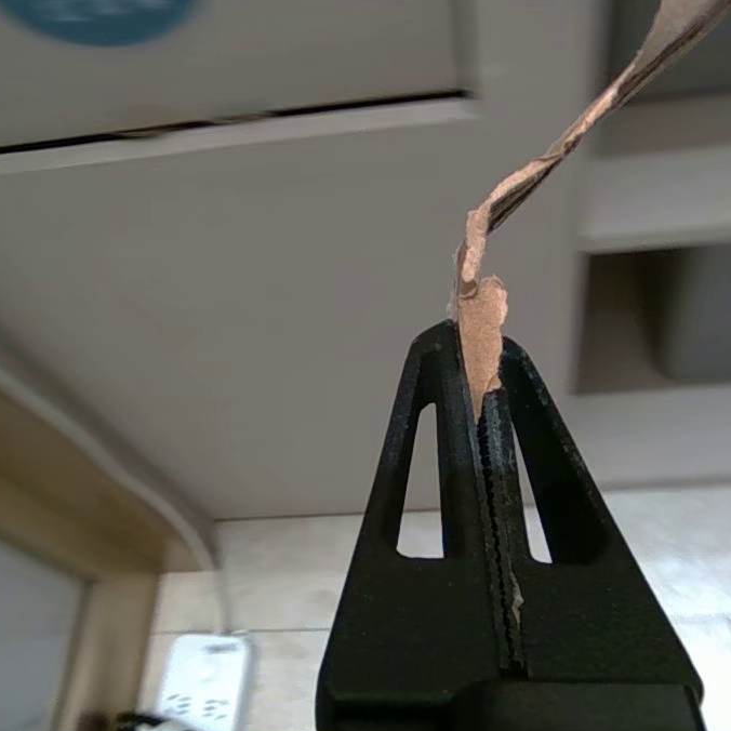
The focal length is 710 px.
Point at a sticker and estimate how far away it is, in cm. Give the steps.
Position in the image: (108, 14)
Edge pixels: (8, 13), (188, 13)
Size in the image = 188 - 8 = 180 px
Physical size ~ 7.8 cm
Distance = focal length * physical size / size in the image = 710 * 7.8 / 180 = 30.8 cm
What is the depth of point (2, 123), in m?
0.37
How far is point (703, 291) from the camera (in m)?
0.67
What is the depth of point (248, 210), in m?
0.40
